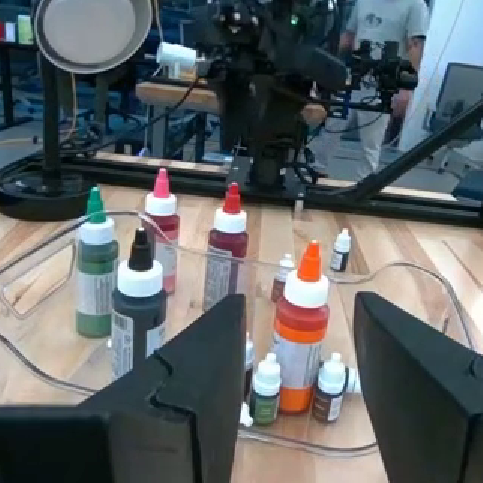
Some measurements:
lateral move to align with the white cap seen at (267, 380): Left by 0.6cm
end effector advance needed to reach the white cap seen at (267, 380): 16.8cm
fingertips to the orange-capped bottle seen at (302, 320): 20.5cm
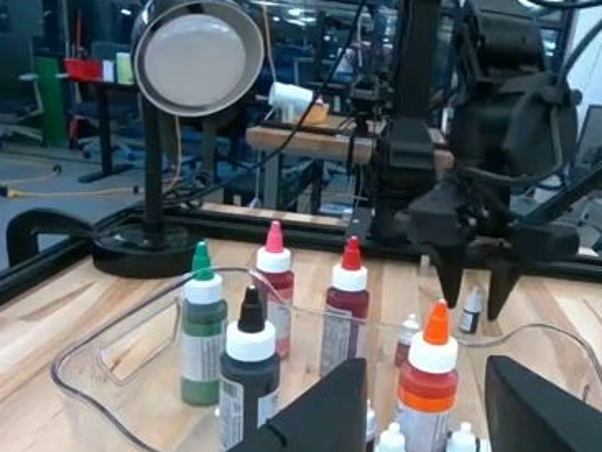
lateral move to align with the black bottle: Left by 7.6cm
end effector advance needed to reach the black bottle: 13.8cm
fingertips to the white cap seen at (461, 451): 23.4cm
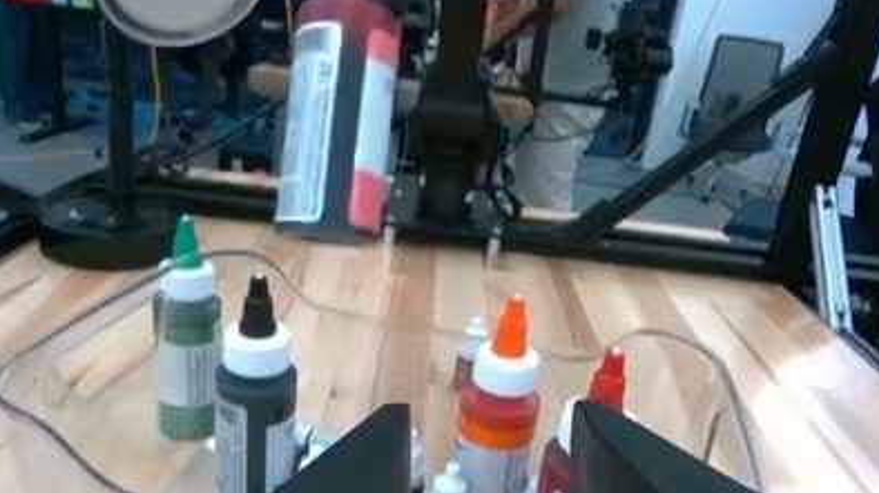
lateral move to align with the green bottle seen at (190, 306): Left by 13.2cm
end effector advance needed to reach the red cap seen at (612, 373): 15.0cm
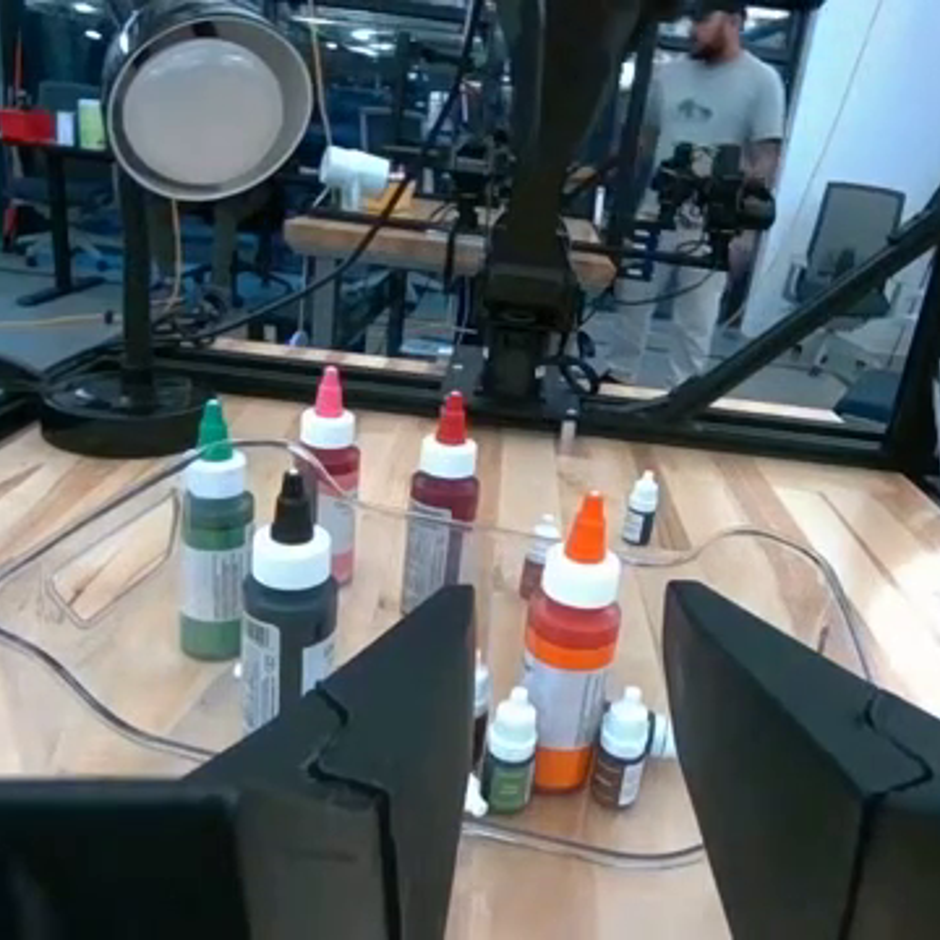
lateral move to align with the white cap seen at (513, 729): Left by 0.6cm
end effector advance needed to reach the orange-capped bottle seen at (573, 635): 17.7cm
